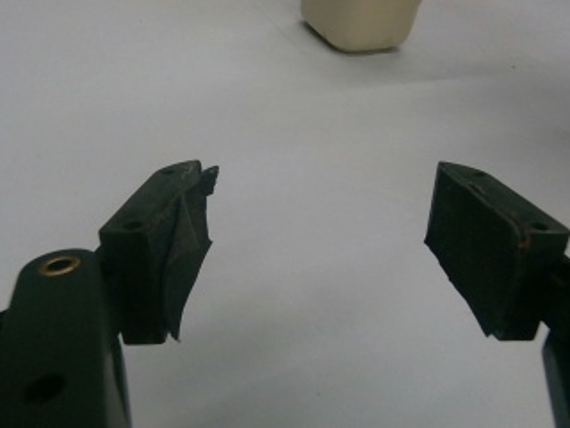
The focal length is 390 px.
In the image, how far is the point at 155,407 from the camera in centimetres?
12.5

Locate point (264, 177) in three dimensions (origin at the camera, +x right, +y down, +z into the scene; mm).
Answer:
(-11, -19, 206)

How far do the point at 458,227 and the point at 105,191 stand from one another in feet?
0.510

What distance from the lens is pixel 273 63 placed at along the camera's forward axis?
0.292 metres

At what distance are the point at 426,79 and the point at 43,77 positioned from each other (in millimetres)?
274

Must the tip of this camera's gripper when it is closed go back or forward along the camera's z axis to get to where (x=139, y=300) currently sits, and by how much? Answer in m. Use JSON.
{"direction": "back", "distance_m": 0.026}

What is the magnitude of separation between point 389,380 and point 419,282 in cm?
5.0

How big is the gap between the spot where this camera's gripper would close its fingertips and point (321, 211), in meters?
0.088

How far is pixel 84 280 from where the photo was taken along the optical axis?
0.070 m

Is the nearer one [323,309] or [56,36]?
[323,309]

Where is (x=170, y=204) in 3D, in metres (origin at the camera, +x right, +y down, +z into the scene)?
(-0.026, -0.002, 0.087)

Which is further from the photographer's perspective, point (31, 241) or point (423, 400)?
point (31, 241)

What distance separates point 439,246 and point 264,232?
92 millimetres

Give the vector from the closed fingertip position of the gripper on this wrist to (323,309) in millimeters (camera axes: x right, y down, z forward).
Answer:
(7, 43, 50)

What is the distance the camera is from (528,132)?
278mm

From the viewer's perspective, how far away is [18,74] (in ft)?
0.775

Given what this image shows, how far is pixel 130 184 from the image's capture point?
18.9 cm

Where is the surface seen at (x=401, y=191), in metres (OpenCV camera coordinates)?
(0.065, -0.012, 0.213)

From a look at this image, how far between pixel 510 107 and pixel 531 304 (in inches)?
11.00

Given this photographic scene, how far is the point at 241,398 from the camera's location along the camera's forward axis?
13.0cm

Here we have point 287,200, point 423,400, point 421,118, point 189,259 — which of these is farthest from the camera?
point 421,118

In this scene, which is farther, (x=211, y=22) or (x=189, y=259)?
(x=211, y=22)

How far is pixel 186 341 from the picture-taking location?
0.463 feet

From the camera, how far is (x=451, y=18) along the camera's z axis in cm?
42.3

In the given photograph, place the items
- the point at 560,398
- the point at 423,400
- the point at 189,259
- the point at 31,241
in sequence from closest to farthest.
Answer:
the point at 560,398
the point at 189,259
the point at 423,400
the point at 31,241

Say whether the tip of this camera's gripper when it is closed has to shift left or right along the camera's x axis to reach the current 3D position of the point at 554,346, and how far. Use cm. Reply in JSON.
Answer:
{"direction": "right", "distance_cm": 4.2}

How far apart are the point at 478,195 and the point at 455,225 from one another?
0.038 feet
